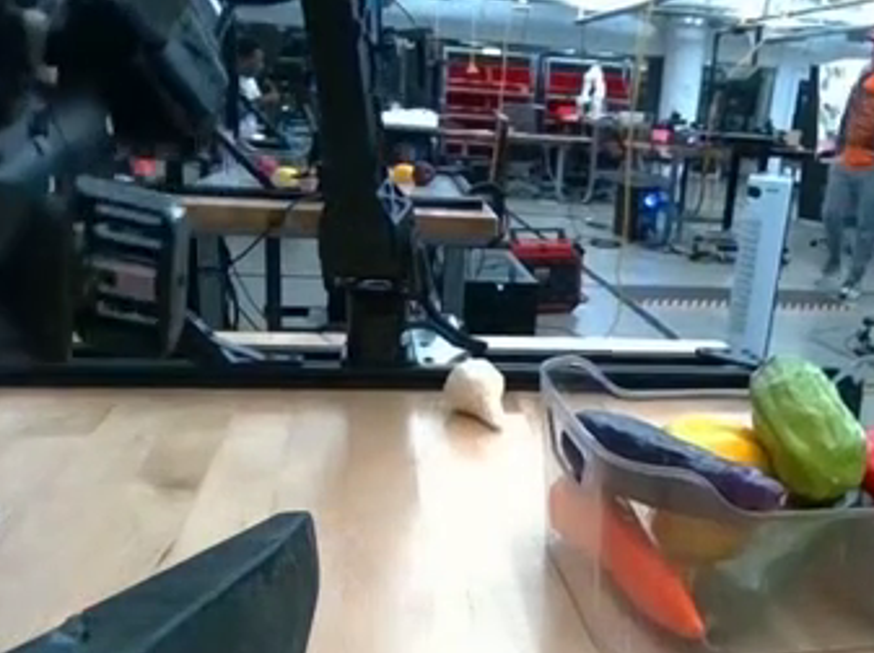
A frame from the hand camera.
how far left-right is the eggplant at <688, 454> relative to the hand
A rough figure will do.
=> right 7 cm
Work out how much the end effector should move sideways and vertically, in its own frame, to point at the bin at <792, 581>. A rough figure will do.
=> right 11 cm; down 15 cm
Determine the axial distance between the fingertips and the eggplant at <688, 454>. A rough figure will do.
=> 28 cm
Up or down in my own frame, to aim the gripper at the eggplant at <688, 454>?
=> down
